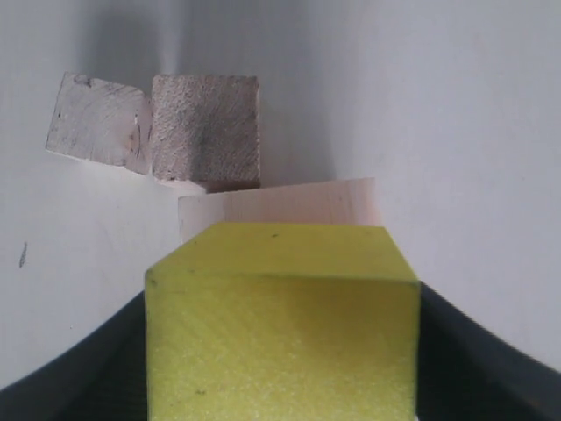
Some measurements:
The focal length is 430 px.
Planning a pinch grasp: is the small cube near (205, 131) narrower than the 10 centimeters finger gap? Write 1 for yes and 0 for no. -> 1
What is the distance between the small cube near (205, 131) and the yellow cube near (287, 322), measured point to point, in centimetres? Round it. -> 13 centimeters
